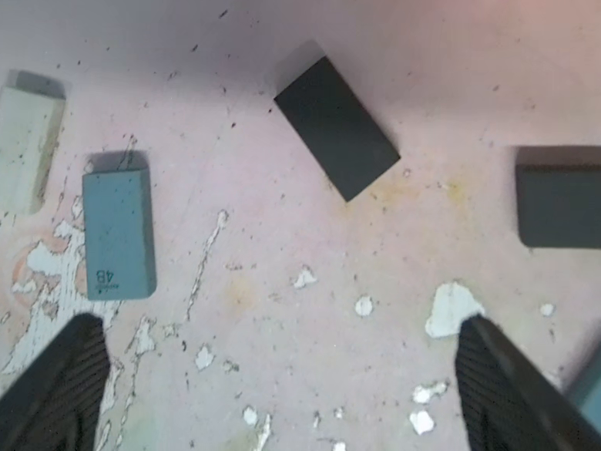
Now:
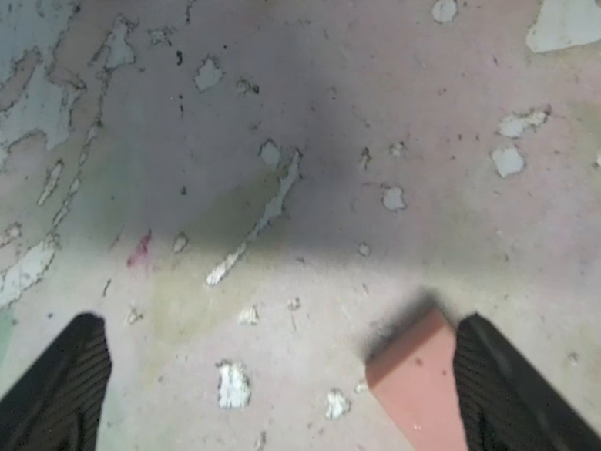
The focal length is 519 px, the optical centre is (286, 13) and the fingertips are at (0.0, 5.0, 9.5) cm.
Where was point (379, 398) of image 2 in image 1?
out of view
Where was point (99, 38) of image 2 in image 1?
[131, 333]
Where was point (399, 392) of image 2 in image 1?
out of view
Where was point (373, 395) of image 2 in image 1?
out of view
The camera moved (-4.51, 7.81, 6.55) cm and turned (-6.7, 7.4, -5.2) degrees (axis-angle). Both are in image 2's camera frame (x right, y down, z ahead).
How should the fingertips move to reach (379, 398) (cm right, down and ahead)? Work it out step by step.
Match in image 1: out of view, so can't triangulate
Depth by eye: about 12.7 cm
Right of the camera: about 2.3 cm
Down from the camera: about 8.8 cm
From the fingertips = (right, down, depth) - fingertips = (2.3, 8.8, 12.7) - (0.0, 5.0, 9.5) = (2.3, 3.8, 3.2) cm
Between the fingers? no
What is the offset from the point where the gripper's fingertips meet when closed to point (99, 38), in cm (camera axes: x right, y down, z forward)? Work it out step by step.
Match in image 1: (131, 333)
Lens distortion: small, but non-square pixels can throw off triangulation
Depth by eye: about 13.5 cm
Right of the camera = (x - centre x) * depth / focal length = (99 - 286) * 13.5 / 519 = -4.9 cm
Down from the camera = (y - centre y) * depth / focal length = (38 - 13) * 13.5 / 519 = 0.7 cm
From the fingertips = (right, down, depth) - fingertips = (-4.9, 0.7, 13.5) - (0.0, 5.0, 9.5) = (-4.9, -4.3, 4.0) cm
Between the fingers? no
